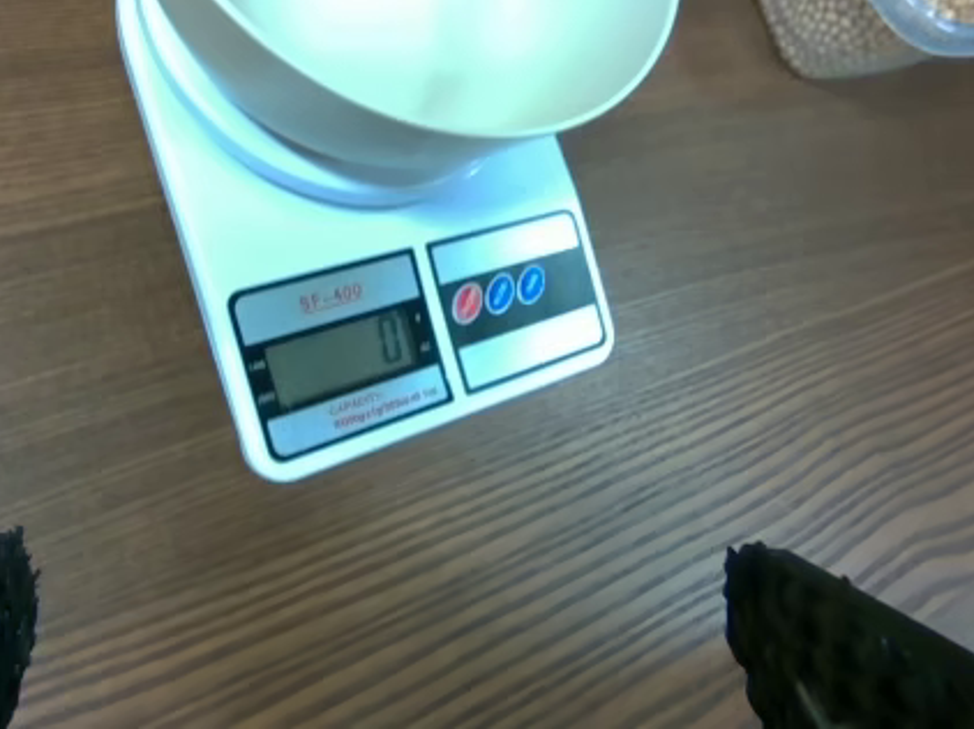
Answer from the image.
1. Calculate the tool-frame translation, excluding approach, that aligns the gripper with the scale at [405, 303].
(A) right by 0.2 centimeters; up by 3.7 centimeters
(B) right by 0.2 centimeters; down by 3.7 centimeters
B
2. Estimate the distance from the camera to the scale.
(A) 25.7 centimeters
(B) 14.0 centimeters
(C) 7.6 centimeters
A
